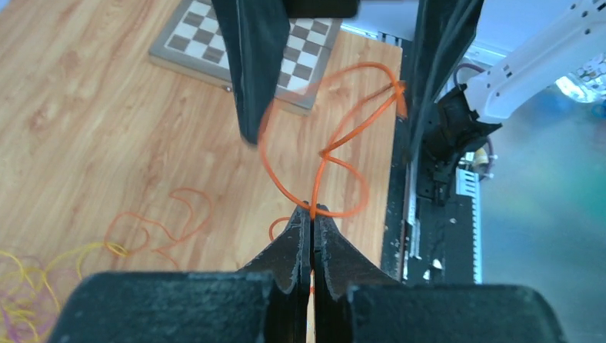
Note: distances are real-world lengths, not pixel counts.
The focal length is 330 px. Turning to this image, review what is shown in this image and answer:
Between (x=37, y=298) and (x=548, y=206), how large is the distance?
805 millimetres

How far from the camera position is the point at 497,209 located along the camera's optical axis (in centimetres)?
57.0

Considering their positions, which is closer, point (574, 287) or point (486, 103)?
point (486, 103)

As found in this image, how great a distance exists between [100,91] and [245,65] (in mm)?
517

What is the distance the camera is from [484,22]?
0.693 metres

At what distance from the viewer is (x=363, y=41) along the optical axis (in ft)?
2.238

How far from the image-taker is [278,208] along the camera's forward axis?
0.514 meters

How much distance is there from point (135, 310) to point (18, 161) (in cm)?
59.2

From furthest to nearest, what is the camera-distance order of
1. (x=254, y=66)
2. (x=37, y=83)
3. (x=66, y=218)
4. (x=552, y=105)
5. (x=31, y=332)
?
(x=552, y=105), (x=37, y=83), (x=66, y=218), (x=31, y=332), (x=254, y=66)

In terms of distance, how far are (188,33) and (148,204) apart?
30.8cm

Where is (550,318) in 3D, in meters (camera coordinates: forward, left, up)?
(0.031, -0.024, -0.014)

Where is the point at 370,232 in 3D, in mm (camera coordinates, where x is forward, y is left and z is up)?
(521, -107, -96)

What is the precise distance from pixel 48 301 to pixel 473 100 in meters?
0.614

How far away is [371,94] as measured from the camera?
630 mm

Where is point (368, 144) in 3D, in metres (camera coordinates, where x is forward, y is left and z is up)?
(0.585, -0.117, 0.047)

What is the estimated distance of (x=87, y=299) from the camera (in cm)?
3.3

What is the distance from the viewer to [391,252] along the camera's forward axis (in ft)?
1.695

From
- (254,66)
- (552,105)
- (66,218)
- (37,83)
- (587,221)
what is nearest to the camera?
(254,66)

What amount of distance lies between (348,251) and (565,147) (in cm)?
77.3

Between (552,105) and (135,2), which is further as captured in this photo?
(552,105)

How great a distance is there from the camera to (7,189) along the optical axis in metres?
0.464

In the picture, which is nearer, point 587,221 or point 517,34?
point 587,221

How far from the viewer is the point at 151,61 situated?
579 millimetres
